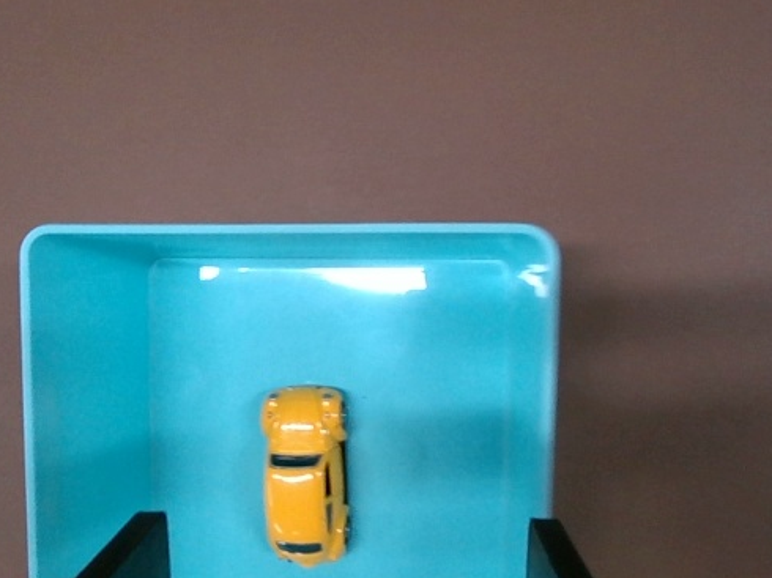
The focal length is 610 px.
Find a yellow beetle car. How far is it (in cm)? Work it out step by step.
Pixel: (300, 416)
Edge pixels: (302, 386), (309, 565)
Size in pixels = √((309 - 302)² + (565 - 386)²) = 179 px
Physical size ≈ 10.3 cm
Distance = focal length · physical size / size in pixels = 610 · 10.3 / 179 = 35.1 cm
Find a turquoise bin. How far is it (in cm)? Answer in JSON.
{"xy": [159, 329], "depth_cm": 37.7}
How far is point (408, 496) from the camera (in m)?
0.37
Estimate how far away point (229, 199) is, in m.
0.37
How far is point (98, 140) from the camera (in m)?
0.38
